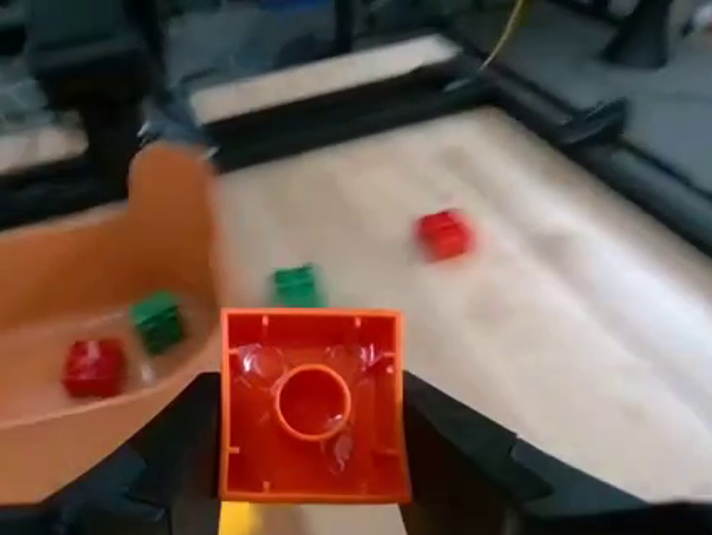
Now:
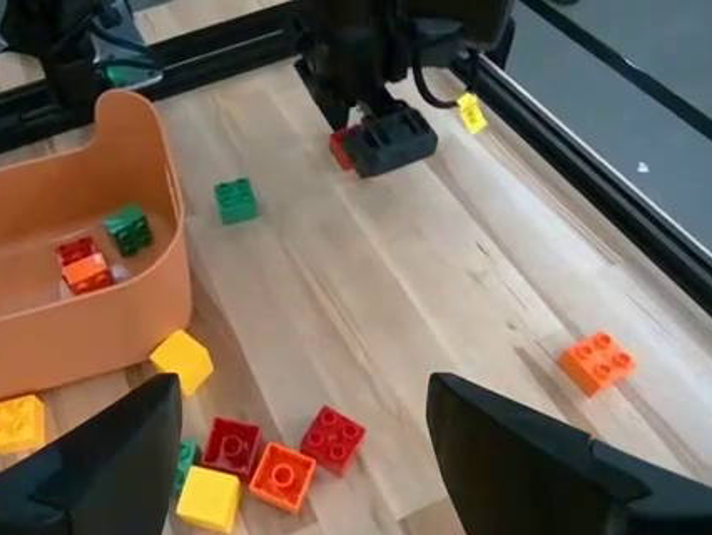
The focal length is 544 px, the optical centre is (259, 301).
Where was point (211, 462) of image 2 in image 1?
out of view
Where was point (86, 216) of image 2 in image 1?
[109, 302]
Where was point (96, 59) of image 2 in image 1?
[144, 127]
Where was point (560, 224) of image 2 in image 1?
out of view
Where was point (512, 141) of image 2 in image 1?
[652, 235]
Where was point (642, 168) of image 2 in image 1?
out of view
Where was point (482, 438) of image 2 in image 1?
on the gripper
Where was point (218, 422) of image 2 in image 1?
out of view
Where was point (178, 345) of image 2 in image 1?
hidden
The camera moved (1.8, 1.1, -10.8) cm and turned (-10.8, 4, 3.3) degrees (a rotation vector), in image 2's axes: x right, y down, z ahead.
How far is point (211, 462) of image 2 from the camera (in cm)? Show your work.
Same point in image 1: out of view, so can't triangulate
Depth ≈ 34.5 cm
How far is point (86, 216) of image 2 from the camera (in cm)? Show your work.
Same point in image 1: (109, 302)
Lens distortion: small
Without the rotation = (109, 302) rotated by (10.8, -4, -3.3) degrees = (62, 207)
Shift in x = 62 - 86 = -24 px
Pixels from centre = 62 - 259 = -197 px
Depth = (focal length · move right - pixels from centre · move ahead) / shift = (544 · 1.8 - (-197) · (-10.8)) / (-24) = (979.2 - 2127.6) / (-24) = -1148.4 / (-24) = 47.9 cm
